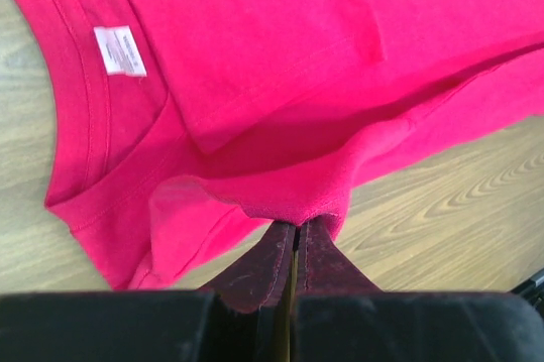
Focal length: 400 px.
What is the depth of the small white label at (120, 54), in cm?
21.2
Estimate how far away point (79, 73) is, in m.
0.22
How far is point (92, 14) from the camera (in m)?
0.21
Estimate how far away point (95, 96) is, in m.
0.23
